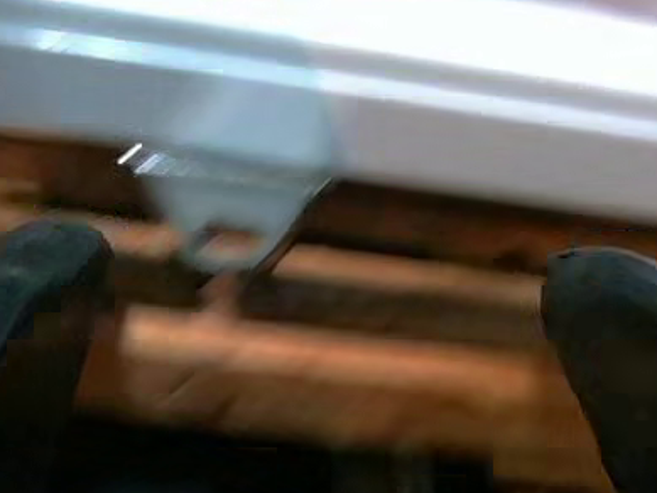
**Question:** From the camera, how far is pixel x=61, y=26?
**Answer:** 4.4 inches from the camera.

**Question:** For my depth test, please say which of pixel x=152, y=61 and pixel x=548, y=201 is the farther object.
**Answer:** Pixel x=548, y=201 is further.

**Question:** distance camera pixel x=93, y=46
**Answer:** Estimated at 4.5 inches.

